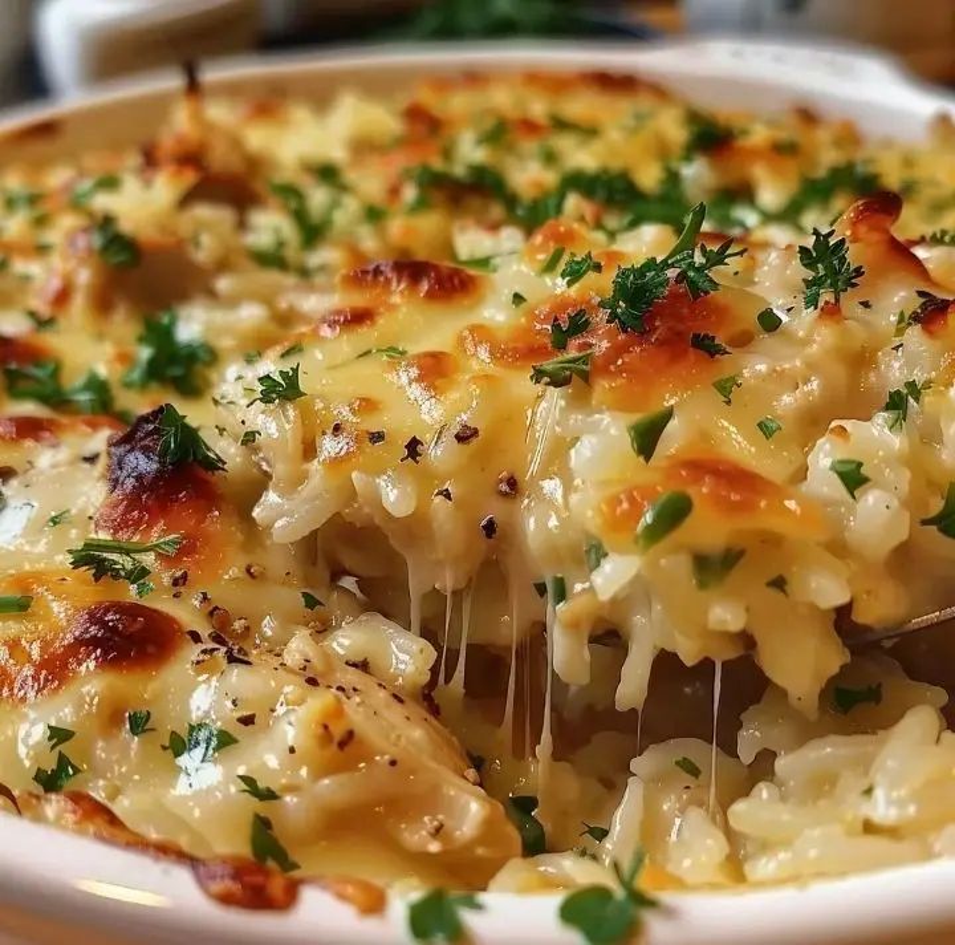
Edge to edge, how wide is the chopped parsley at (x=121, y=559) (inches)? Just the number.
0.4
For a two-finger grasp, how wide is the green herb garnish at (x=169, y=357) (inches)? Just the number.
0.6
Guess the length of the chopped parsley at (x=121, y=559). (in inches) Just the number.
0.7
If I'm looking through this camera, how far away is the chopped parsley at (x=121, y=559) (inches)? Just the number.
13.1
